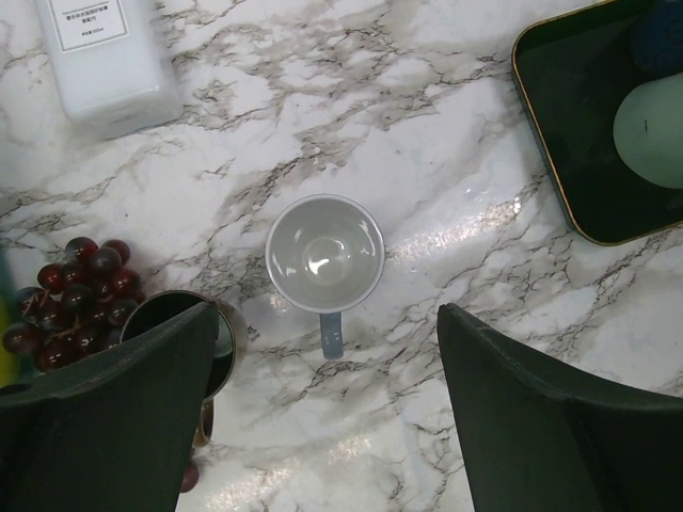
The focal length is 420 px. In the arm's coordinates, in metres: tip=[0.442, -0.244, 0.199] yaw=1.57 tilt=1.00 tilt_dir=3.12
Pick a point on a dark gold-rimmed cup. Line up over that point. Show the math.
Dark gold-rimmed cup: pixel (160, 308)
Going straight down, the gripper lands at: (328, 313)
Gap right in the picture ~ -0.098 m
Gap up in the picture ~ 0.002 m
Picture right, in the arm's axes = (cos(yaw), sin(yaw)) = (cos(1.57), sin(1.57)) = (0.001, 1.000)
Picture up, in the arm's axes = (-sin(yaw), cos(yaw)) = (-1.000, 0.001)
Move = gap right * picture right + gap up * picture up = -0.098 * (0.001, 1.000) + 0.002 * (-1.000, 0.001) = (-0.002, -0.098) m
New position = tip + move = (0.442, -0.244) + (-0.002, -0.098) = (0.440, -0.342) m
Distance to move = sqrt((-0.002)**2 + (-0.098)**2) = 0.098 m
Lined up already (within 0.02 m)? 0.098 >= 0.02, so no
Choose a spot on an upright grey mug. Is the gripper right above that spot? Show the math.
Upright grey mug: pixel (326, 255)
Going straight down, the gripper lands at: (328, 313)
Gap right in the picture ~ -0.002 m
Gap up in the picture ~ 0.044 m
Picture right, in the arm's axes = (cos(yaw), sin(yaw)) = (cos(1.57), sin(1.57)) = (0.001, 1.000)
Picture up, in the arm's axes = (-sin(yaw), cos(yaw)) = (-1.000, 0.001)
Move = gap right * picture right + gap up * picture up = -0.002 * (0.001, 1.000) + 0.044 * (-1.000, 0.001) = (-0.044, -0.002) m
New position = tip + move = (0.442, -0.244) + (-0.044, -0.002) = (0.398, -0.246) m
Distance to move = sqrt((-0.044)**2 + (-0.002)**2) = 0.044 m
Lined up (within 0.02 m)? 0.044 >= 0.02, so no
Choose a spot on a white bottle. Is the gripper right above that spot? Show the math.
White bottle: pixel (108, 54)
Going straight down, the gripper lands at: (328, 313)
Gap right in the picture ~ -0.155 m
Gap up in the picture ~ 0.179 m
Picture right, in the arm's axes = (cos(yaw), sin(yaw)) = (cos(1.57), sin(1.57)) = (0.001, 1.000)
Picture up, in the arm's axes = (-sin(yaw), cos(yaw)) = (-1.000, 0.001)
Move = gap right * picture right + gap up * picture up = -0.155 * (0.001, 1.000) + 0.179 * (-1.000, 0.001) = (-0.179, -0.155) m
New position = tip + move = (0.442, -0.244) + (-0.179, -0.155) = (0.263, -0.399) m
Distance to move = sqrt((-0.179)**2 + (-0.155)**2) = 0.237 m
Lined up (within 0.02 m)? 0.237 >= 0.02, so no
